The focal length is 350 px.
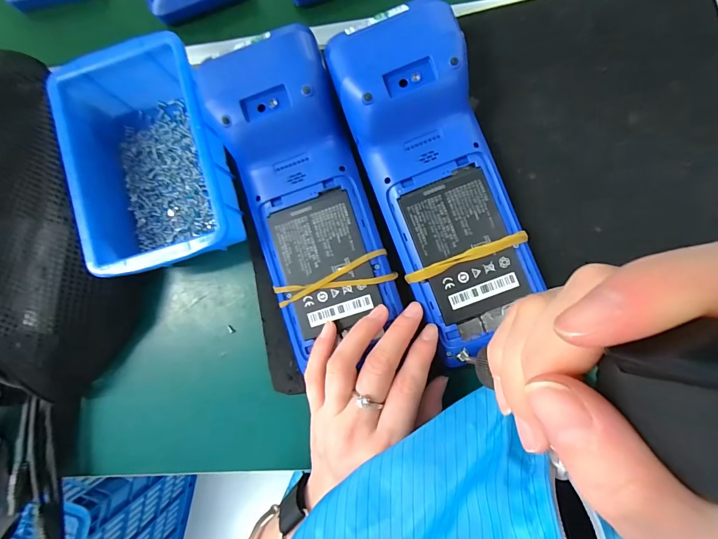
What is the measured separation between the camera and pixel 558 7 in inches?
9.90

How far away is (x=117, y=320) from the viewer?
0.886 feet

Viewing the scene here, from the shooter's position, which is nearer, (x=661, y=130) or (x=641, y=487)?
(x=641, y=487)

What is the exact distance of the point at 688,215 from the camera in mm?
227

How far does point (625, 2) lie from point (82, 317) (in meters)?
0.44

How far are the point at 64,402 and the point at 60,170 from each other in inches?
6.75

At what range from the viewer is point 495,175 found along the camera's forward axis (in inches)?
9.20

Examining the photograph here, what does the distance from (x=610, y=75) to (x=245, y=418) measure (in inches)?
14.23

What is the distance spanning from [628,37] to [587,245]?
146mm

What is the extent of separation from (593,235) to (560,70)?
11.9 centimetres

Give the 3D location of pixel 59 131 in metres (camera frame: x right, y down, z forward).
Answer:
(-0.203, -0.094, 0.240)

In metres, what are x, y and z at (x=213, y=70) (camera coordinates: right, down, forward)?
(-0.092, -0.126, 0.224)

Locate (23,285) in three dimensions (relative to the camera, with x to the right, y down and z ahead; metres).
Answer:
(-0.222, 0.010, 0.234)

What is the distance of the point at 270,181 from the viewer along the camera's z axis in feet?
0.80

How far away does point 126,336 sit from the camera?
280mm

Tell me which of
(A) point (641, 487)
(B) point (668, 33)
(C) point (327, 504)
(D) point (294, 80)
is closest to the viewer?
(A) point (641, 487)

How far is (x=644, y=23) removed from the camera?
0.24 metres

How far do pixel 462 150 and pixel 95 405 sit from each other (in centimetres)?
33.9

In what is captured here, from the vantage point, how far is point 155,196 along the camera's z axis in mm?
276

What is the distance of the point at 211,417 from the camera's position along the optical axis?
0.27m

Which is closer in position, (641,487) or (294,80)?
(641,487)

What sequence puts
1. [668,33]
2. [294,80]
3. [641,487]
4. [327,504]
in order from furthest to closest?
1. [668,33]
2. [294,80]
3. [327,504]
4. [641,487]
